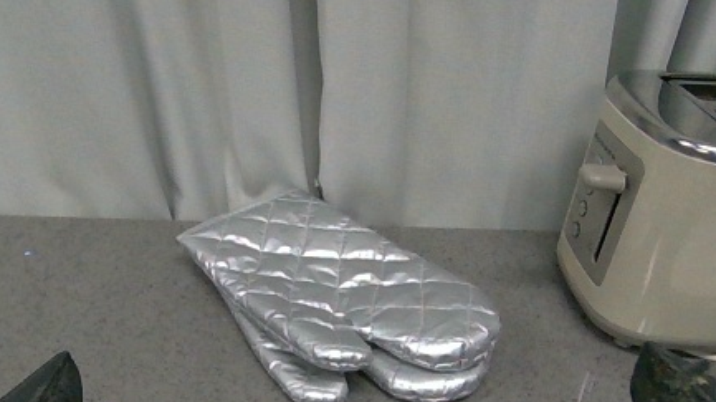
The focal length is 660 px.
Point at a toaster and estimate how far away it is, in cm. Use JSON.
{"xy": [687, 248], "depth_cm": 46.6}
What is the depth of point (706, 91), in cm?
53.9
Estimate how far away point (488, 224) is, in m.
0.693
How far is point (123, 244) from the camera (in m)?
0.650
